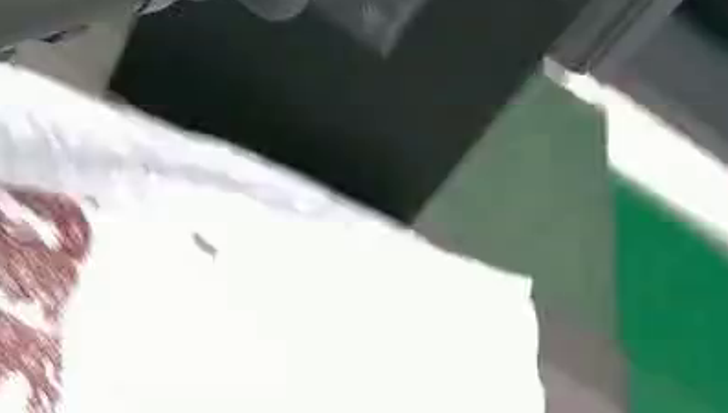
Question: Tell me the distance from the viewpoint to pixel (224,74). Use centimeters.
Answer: 32.7

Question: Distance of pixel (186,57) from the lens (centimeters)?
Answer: 32.9

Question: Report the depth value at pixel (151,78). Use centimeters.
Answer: 34.1

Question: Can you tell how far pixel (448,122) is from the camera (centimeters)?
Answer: 30.9

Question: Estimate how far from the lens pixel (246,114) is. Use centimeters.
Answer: 33.5

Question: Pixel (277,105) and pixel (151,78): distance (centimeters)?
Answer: 5.9

